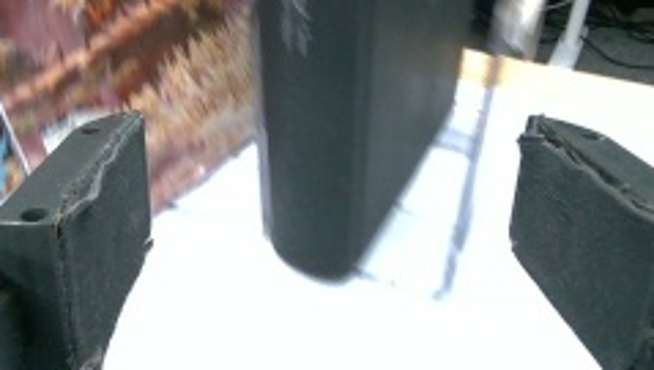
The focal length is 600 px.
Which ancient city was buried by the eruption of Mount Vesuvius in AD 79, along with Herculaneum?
Pompeii was buried by the eruption along with Herculaneum.
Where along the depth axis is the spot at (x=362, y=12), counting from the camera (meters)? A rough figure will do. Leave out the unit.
0.18
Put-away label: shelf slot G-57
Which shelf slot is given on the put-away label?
The label gives shelf slot G-57.
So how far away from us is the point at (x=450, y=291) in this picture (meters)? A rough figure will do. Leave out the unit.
0.25
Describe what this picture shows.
Two dark gripper fingers are open on either side of a tall, dark object with a rounded edge, above a bright white surface with a blurry reddish-brown patterned area behind it.
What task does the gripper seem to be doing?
Reaching to grasp a dark upright object
